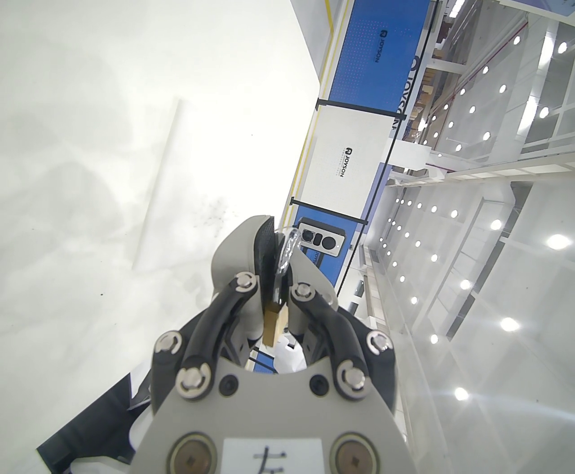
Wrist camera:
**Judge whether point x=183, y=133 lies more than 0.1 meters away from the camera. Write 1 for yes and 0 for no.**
1

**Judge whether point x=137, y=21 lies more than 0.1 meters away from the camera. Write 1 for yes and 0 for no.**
1

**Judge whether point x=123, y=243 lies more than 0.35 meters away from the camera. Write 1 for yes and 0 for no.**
0

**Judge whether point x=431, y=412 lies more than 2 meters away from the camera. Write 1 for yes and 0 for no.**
1

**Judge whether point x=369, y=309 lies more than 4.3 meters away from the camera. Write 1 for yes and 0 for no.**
1

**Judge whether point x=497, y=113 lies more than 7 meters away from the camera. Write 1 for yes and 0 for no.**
0

